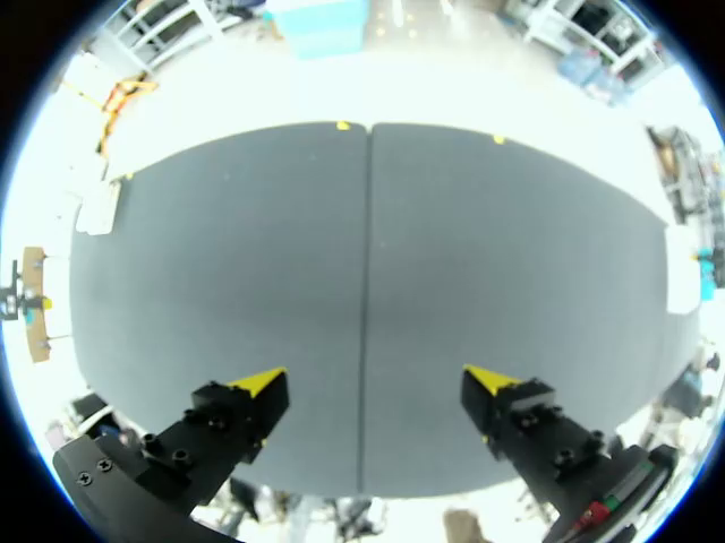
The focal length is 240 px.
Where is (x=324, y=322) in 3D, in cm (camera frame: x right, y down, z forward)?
(-6.9, 5.7, 32.9)

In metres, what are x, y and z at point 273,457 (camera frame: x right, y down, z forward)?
(-0.184, 0.322, 0.327)

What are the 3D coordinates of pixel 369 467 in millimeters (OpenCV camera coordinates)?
(-7, 323, 328)

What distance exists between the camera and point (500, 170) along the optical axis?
33.3cm

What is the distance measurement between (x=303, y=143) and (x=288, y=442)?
0.499 metres

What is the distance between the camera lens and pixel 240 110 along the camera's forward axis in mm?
330

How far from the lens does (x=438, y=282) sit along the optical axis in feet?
1.085

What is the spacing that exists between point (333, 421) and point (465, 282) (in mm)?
291

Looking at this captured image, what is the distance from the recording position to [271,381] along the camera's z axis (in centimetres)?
9.9

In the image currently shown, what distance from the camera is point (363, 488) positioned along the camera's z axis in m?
0.328

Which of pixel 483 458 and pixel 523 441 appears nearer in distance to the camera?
pixel 523 441

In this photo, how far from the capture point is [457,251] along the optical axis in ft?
1.087

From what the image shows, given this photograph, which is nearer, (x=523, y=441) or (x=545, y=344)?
(x=523, y=441)

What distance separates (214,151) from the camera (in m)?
0.327

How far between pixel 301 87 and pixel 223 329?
1.491 ft

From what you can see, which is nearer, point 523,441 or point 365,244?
point 523,441

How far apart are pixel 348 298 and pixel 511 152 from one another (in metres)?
0.377

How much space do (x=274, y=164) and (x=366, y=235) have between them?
0.192 m

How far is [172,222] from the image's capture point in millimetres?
326

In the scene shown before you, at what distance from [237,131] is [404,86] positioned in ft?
1.049

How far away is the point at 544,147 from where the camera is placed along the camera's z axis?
1.114 feet
